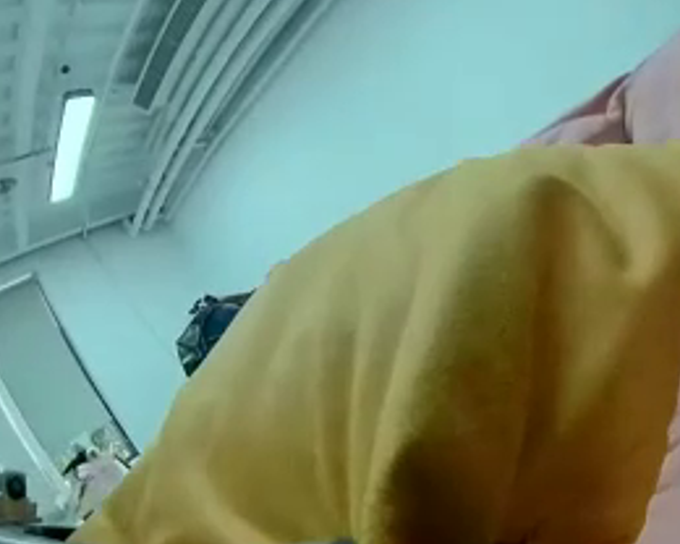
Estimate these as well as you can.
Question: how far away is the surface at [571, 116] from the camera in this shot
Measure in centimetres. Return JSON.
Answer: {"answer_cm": 37.8}

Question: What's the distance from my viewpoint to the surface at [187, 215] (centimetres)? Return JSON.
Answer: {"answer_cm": 428.4}

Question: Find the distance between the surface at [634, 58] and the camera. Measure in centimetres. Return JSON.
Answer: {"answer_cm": 147.0}

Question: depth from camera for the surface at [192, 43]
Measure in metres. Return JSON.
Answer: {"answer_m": 2.406}

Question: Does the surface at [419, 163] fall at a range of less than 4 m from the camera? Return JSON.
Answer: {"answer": true}

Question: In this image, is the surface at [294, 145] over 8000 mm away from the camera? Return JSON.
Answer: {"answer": false}

